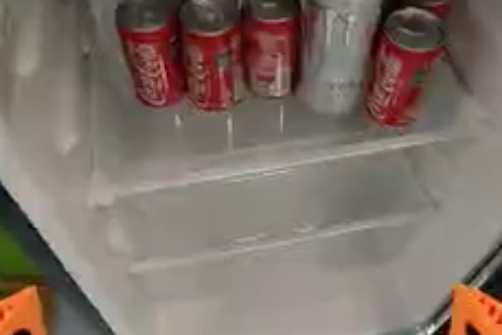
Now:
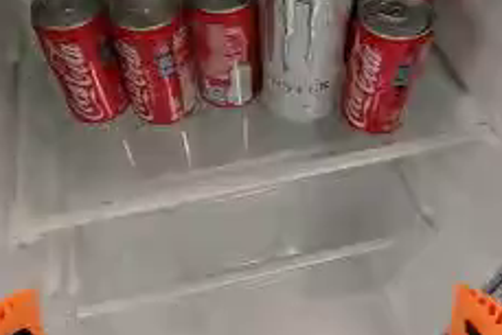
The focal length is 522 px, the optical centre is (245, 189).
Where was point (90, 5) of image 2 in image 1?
[164, 10]
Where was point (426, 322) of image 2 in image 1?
[425, 295]
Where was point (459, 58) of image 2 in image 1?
[465, 64]
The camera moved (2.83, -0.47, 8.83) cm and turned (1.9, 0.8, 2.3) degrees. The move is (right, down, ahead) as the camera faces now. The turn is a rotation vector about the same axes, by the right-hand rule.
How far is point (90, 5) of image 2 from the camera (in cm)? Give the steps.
In image 1: (164, 10)
Lens distortion: small
With the camera's turn undone = (164, 10) rotated by (-1.9, -0.8, -2.3) degrees = (151, 32)
Disparity in x = 151 - 90 = 61 px
Pixels from centre = 151 - 245 = -94 px
Depth = (focal length * move right - pixels from centre * move ahead) / disparity = (522 * 2.83 - (-94) * 8.83) / 61 = (1477.26 - (-830.02)) / 61 = 2307.28 / 61 = 37.8 cm
